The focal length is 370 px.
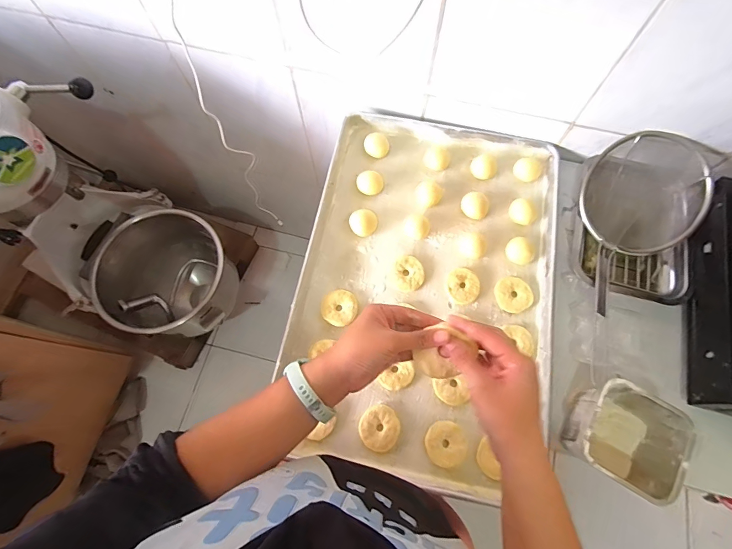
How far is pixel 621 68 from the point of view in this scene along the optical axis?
1.695 ft

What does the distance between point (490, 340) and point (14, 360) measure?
3.137 ft

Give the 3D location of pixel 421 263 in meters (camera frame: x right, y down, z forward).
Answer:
(0.094, -0.019, 0.629)

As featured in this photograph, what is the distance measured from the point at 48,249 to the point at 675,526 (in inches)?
75.81

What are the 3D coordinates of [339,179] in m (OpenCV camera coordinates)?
(-0.047, -0.171, 0.668)

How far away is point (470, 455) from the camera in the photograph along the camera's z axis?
52.6 centimetres

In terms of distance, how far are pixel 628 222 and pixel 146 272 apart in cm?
119.5

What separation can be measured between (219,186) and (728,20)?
130.3cm

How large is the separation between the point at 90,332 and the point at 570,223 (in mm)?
1618

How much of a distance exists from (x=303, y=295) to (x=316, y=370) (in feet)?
0.85

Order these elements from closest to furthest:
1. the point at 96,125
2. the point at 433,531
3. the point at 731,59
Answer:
the point at 433,531 < the point at 731,59 < the point at 96,125

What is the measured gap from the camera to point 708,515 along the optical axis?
43.38 inches

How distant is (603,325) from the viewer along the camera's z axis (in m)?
0.54

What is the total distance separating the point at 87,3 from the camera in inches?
41.67

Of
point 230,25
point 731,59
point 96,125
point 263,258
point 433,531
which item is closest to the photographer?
point 433,531

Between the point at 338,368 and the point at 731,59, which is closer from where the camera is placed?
the point at 338,368

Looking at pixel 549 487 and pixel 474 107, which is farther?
pixel 474 107

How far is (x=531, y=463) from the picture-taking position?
308mm

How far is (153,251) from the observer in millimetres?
1085

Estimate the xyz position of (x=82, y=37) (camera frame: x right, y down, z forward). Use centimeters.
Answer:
(-56.3, -46.9, 73.7)

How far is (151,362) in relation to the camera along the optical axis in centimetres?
126.0

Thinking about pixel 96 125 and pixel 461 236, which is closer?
pixel 461 236

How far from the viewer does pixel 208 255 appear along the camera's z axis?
1298mm
